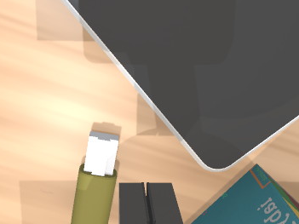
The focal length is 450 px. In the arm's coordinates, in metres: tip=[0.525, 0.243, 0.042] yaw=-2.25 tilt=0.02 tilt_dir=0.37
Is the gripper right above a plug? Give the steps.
Plug: at (95, 184)
Going straight down, the gripper lands at: (138, 150)
Gap right in the picture: about -0.017 m
Gap up in the picture: about -0.010 m
Picture right, in the arm's axes = (cos(yaw), sin(yaw)) = (cos(-2.25), sin(-2.25)) = (-0.628, -0.778)
Picture up, in the arm's axes = (-sin(yaw), cos(yaw)) = (0.778, -0.628)
Move = gap right * picture right + gap up * picture up = -0.017 * (-0.628, -0.778) + (-0.010) * (0.778, -0.628) = (0.003, 0.020) m
Goal = tip + move = (0.525, 0.243) + (0.003, 0.020) = (0.528, 0.263) m
Length of the move = sqrt(0.003^2 + 0.020^2) = 0.02022 m
Lined up (within 0.02 m)? 0.02022 >= 0.02, so no
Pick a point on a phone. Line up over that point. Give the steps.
Phone: at (198, 29)
Going straight down, the gripper lands at: (138, 150)
Gap right in the picture: about 0.021 m
Gap up in the picture: about 0.050 m
Picture right, in the arm's axes = (cos(yaw), sin(yaw)) = (cos(-2.25), sin(-2.25)) = (-0.628, -0.778)
Picture up, in the arm's axes = (-sin(yaw), cos(yaw)) = (0.778, -0.628)
Move = gap right * picture right + gap up * picture up = 0.021 * (-0.628, -0.778) + 0.050 * (0.778, -0.628) = (0.026, -0.048) m
Goal = tip + move = (0.525, 0.243) + (0.026, -0.048) = (0.551, 0.195) m
Length of the move = sqrt(0.026^2 + (-0.048)^2) = 0.055 m
Lined up before moving (within 0.02 m)? 0.055 >= 0.02, so no
